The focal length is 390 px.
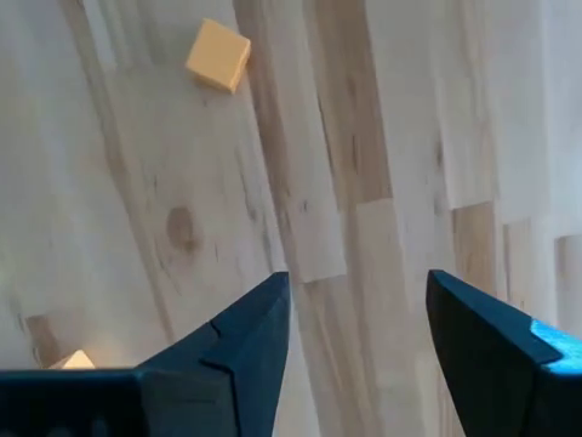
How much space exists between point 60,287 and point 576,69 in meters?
0.412

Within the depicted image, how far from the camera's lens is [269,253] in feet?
0.945

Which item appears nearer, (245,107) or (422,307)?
(245,107)

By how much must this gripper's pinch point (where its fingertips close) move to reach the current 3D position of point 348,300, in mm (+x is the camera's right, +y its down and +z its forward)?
(25, 44, 193)

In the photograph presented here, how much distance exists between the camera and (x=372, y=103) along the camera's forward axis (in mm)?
277

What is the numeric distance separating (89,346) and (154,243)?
0.087 metres

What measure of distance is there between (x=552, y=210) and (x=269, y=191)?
233mm

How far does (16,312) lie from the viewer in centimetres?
27.5

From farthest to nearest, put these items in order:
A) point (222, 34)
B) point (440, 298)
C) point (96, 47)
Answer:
point (96, 47)
point (222, 34)
point (440, 298)

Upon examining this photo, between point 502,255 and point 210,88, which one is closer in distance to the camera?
point 210,88

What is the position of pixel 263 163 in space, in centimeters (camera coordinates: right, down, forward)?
(-1.8, -3.8, 27.6)

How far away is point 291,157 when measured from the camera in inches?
10.93

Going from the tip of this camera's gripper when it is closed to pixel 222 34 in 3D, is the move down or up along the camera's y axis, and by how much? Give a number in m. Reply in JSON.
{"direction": "up", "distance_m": 0.125}

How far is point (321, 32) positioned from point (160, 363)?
0.255 meters

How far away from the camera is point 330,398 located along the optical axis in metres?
0.314

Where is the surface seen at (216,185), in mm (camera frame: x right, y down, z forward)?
(-50, -23, 275)

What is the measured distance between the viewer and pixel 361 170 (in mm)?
285

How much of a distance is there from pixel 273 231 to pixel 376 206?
7.9 centimetres

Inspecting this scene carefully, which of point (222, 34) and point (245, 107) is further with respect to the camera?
point (245, 107)

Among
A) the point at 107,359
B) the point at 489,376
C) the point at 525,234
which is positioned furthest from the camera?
the point at 525,234

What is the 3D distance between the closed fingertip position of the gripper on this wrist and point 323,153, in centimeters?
18.4

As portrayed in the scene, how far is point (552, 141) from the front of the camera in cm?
29.7

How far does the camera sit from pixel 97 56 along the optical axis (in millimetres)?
254

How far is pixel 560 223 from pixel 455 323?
0.975ft

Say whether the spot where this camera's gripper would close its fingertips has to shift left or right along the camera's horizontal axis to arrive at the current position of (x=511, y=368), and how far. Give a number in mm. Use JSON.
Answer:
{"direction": "right", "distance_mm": 17}

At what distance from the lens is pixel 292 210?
28.4 cm

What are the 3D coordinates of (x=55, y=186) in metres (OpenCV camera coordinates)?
(-0.151, -0.021, 0.264)
